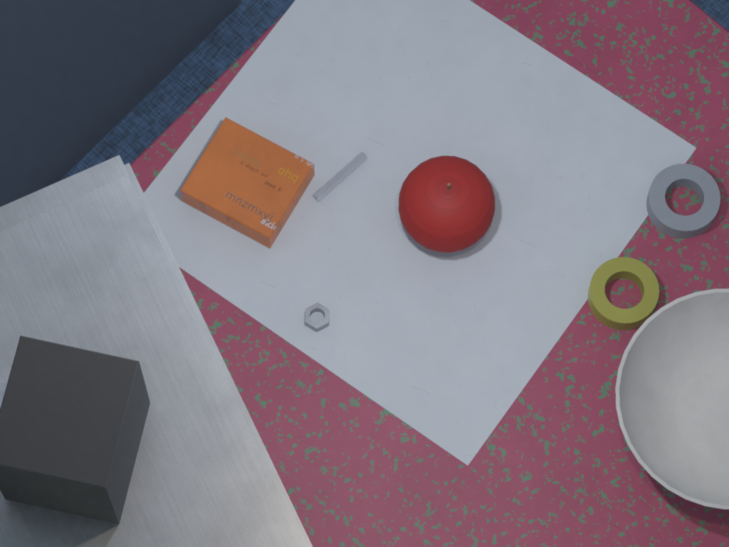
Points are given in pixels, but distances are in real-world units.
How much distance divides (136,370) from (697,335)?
0.704 m

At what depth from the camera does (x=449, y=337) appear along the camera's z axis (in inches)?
84.18

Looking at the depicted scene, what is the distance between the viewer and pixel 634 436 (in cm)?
207.9

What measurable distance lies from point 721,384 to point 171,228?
0.464m

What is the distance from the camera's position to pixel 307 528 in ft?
6.853

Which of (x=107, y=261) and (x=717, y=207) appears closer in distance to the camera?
(x=107, y=261)

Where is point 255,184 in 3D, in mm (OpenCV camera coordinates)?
(-88, -72, 2148)

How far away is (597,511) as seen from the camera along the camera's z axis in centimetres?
209.5

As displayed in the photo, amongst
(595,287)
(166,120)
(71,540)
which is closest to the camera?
(71,540)

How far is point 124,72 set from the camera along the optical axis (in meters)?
3.065

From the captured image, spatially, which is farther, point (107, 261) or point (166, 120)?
point (166, 120)

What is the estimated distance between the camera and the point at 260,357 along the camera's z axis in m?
2.132

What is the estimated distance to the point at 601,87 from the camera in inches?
86.88

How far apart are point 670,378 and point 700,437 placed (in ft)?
0.175

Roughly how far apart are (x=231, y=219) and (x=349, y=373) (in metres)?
0.157

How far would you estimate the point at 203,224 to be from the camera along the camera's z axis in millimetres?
2167

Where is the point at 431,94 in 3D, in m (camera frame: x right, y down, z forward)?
(0.055, -0.149, 2.204)

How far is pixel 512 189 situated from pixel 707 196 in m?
0.159

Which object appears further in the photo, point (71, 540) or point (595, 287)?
point (595, 287)

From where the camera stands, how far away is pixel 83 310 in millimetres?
1651

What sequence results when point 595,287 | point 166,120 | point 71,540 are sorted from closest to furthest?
point 71,540 < point 595,287 < point 166,120

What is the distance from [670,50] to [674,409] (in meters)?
0.313

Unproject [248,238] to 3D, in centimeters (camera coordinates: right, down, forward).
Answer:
(-9.4, -2.8, 216.3)
